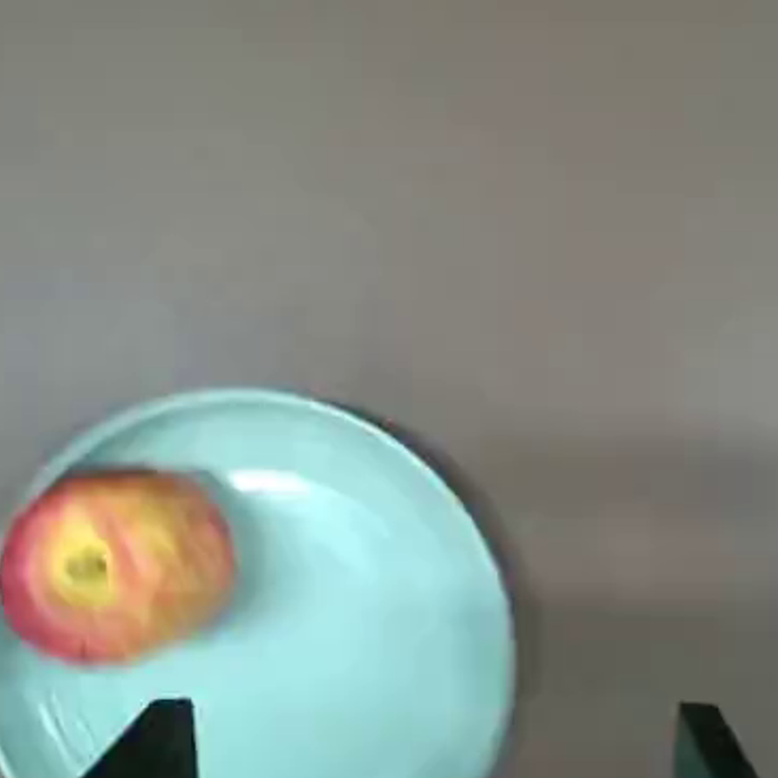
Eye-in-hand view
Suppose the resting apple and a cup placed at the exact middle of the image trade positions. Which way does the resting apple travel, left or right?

right

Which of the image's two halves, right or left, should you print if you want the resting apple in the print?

left

